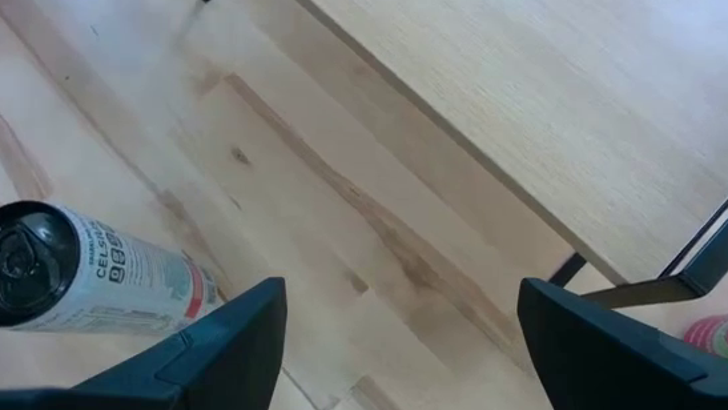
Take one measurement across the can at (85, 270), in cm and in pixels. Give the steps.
Physical size ≈ 5.5 cm
Endpoints: (83, 332), (87, 218)
Size in pixels = √((87 − 83)² + (332 − 218)²) = 114 px
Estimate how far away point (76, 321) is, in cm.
19.4
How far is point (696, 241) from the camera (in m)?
0.18
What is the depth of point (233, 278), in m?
0.34
